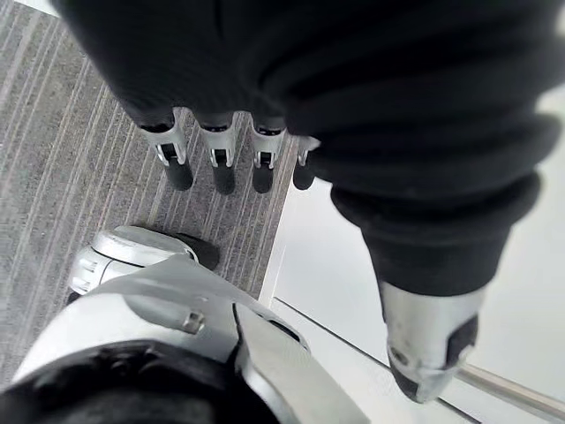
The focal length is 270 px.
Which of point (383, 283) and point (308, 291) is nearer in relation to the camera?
point (383, 283)

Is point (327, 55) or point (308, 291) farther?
point (308, 291)

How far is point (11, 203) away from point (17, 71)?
23.8cm

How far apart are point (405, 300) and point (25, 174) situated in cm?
64.9

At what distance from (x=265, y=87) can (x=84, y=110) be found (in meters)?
0.603

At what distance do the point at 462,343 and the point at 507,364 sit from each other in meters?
0.138

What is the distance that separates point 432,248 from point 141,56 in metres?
0.083

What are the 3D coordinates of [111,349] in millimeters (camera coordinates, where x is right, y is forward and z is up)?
(-46, 69, -34)

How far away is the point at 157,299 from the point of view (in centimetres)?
6.8

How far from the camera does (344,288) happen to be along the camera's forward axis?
315 mm

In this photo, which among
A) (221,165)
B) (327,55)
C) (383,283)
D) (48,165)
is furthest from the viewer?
(48,165)

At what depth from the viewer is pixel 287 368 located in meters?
0.072

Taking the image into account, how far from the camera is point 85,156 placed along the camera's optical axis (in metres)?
0.500

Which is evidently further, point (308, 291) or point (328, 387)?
point (308, 291)

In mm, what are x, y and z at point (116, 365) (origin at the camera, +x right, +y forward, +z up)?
(-44, 67, -37)

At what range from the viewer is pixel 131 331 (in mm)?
63

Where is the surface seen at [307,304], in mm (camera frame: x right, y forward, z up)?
(27, 398, -127)

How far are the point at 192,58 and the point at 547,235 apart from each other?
0.224m

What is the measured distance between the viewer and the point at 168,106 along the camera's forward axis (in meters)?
0.089

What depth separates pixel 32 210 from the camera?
0.473 meters

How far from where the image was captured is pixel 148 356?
2.13 inches

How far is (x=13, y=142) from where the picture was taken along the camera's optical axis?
466 millimetres

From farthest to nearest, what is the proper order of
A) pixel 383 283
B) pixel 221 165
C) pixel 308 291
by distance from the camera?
pixel 308 291, pixel 221 165, pixel 383 283
